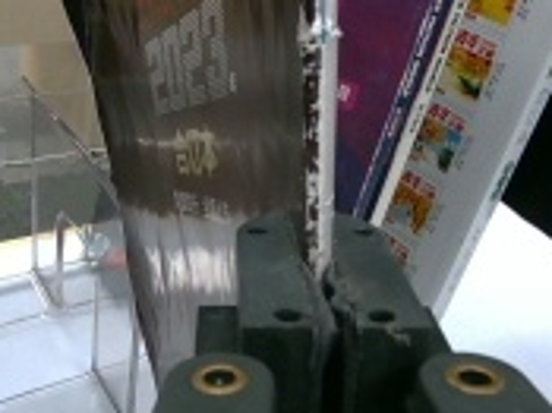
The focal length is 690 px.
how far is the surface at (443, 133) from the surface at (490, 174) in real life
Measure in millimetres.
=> 30
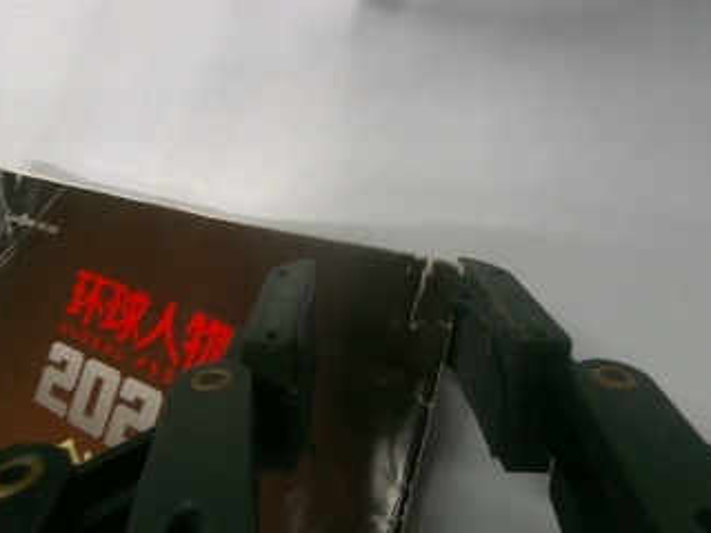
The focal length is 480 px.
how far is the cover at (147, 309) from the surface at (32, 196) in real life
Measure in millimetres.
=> 90
